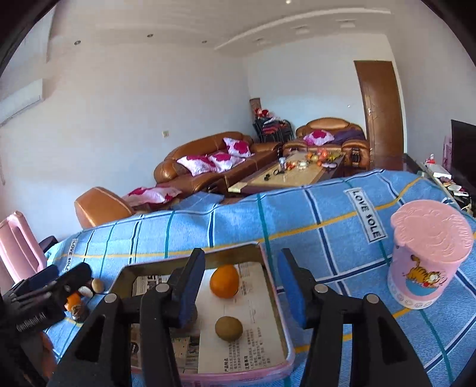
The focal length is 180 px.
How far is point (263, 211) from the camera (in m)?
0.269
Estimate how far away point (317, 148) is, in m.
2.620
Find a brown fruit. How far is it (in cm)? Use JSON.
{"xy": [228, 328], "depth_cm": 13.7}
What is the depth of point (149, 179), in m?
2.335
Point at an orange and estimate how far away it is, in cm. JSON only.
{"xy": [225, 278], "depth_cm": 19.2}
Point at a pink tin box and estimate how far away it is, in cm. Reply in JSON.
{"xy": [247, 251], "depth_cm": 22.2}
